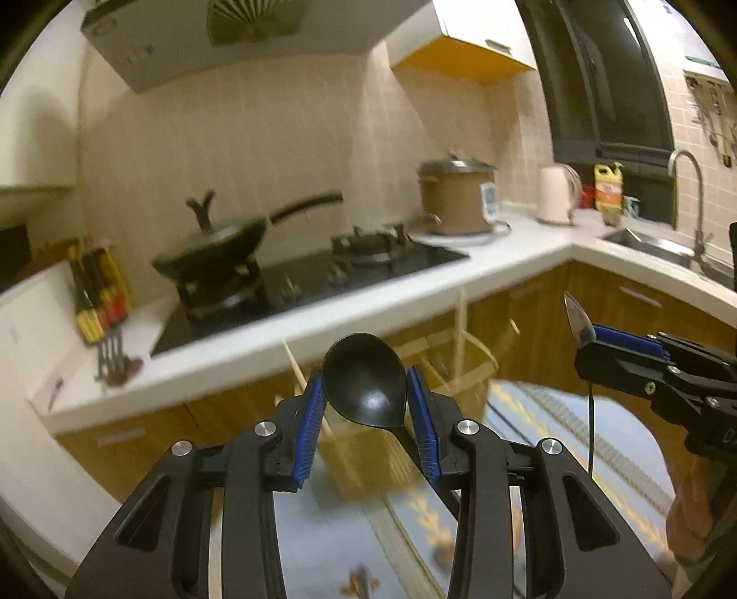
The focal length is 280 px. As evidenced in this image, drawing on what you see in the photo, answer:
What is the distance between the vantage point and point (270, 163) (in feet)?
2.68

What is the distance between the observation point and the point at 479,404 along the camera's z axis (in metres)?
0.26

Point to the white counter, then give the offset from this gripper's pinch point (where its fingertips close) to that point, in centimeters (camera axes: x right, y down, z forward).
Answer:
(461,281), offset (17.9, -8.1, 39.1)

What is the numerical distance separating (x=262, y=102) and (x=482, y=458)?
104.6cm

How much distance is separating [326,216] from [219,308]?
1.774ft

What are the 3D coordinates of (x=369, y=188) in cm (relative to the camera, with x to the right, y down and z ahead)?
(0.4, -43.2, 98.7)

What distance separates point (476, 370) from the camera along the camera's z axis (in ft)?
0.79

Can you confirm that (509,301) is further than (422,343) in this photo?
Yes

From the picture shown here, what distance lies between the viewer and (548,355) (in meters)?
0.86

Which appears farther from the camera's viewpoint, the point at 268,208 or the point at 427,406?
the point at 268,208

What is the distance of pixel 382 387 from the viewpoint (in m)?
0.11

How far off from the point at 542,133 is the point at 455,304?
1.16 m

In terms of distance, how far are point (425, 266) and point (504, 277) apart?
0.18 metres

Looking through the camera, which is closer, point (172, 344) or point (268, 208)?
point (172, 344)

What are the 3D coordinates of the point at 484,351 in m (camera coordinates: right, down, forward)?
(0.114, 0.045, 0.259)

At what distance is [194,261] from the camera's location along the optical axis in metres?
0.49

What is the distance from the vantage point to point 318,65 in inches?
28.90

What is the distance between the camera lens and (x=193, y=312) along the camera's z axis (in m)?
0.56

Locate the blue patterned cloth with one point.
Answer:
(599, 438)

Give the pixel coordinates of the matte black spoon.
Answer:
[363,379]
